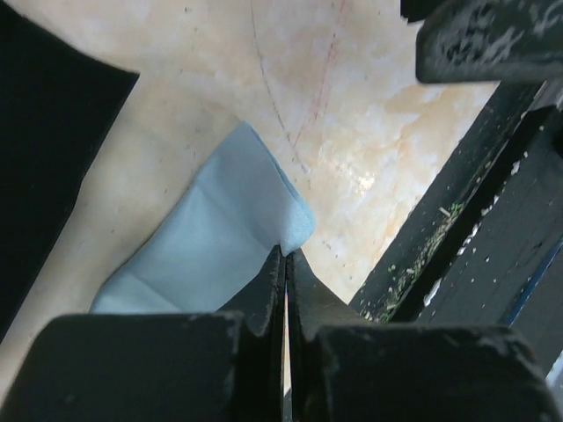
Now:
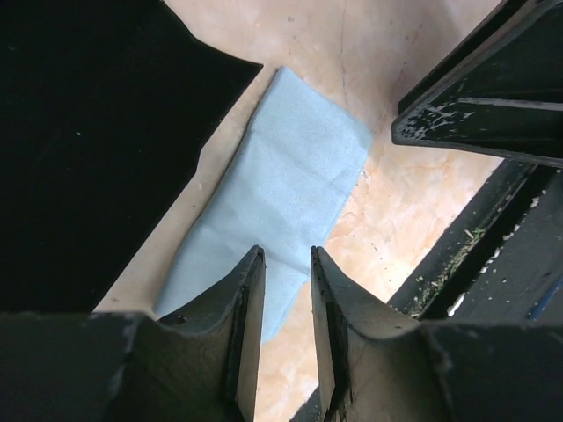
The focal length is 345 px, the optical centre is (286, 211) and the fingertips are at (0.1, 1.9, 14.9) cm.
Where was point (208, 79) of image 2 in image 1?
[88, 96]
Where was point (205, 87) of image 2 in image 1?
[86, 106]
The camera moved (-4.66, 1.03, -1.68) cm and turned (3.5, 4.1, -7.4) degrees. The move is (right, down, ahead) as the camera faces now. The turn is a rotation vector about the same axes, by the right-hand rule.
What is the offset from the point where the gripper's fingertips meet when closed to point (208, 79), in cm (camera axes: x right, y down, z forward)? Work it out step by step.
Same point in image 1: (88, 96)
Lens distortion: small
With the camera's turn undone = (88, 96) rotated by (-3.5, -4.1, 7.4) degrees = (74, 88)
Parallax in x = 74 − 208 = -134 px
Pixels from centre = 74 − 286 = -212 px
Depth = (focal length × move right − pixels from centre × move ahead) / parallax = (345 × (-4.66) − (-212) × (-1.68)) / (-134) = (-1607.7 − 356.16) / (-134) = -1963.86 / (-134) = 14.7 cm
Right of the camera = (x − centre x) × depth / focal length = (208 − 286) × 14.7 / 345 = -3.3 cm
Down from the camera = (y − centre y) × depth / focal length = (79 − 211) × 14.7 / 345 = -5.6 cm
From the fingertips = (right, down, depth) − fingertips = (-3.3, -5.6, 14.7) − (0.1, 1.9, 14.9) = (-3.4, -7.5, -0.2) cm
Would closing now pinch that exact spot? no
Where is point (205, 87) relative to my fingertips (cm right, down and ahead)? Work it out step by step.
Same point in image 1: (86, 106)
Lens distortion: small
With the camera's turn undone = (86, 106) rotated by (-3.5, -4.1, 7.4) degrees = (70, 98)
Parallax in x = 70 − 205 = -135 px
Pixels from centre = 70 − 286 = -216 px
Depth = (focal length × move right − pixels from centre × move ahead) / parallax = (345 × (-4.66) − (-216) × (-1.68)) / (-135) = (-1607.7 − 362.88) / (-135) = -1970.58 / (-135) = 14.6 cm
Right of the camera = (x − centre x) × depth / focal length = (205 − 286) × 14.6 / 345 = -3.4 cm
Down from the camera = (y − centre y) × depth / focal length = (87 − 211) × 14.6 / 345 = -5.2 cm
From the fingertips = (right, down, depth) − fingertips = (-3.4, -5.2, 14.6) − (0.1, 1.9, 14.9) = (-3.5, -7.1, -0.3) cm
Would closing now pinch that exact spot? no
